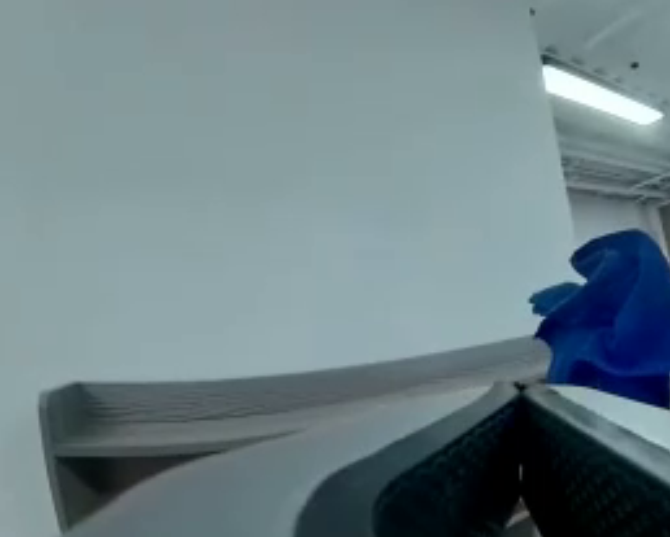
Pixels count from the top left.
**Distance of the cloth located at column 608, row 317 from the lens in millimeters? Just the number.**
186

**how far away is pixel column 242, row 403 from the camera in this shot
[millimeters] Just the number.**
593

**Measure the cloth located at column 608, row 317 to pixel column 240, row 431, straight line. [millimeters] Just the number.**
455

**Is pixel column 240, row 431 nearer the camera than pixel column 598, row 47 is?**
Yep

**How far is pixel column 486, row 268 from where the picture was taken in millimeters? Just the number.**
747

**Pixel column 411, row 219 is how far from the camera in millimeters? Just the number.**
720

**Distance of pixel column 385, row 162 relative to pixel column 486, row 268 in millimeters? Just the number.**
291

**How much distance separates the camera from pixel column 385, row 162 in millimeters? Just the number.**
724

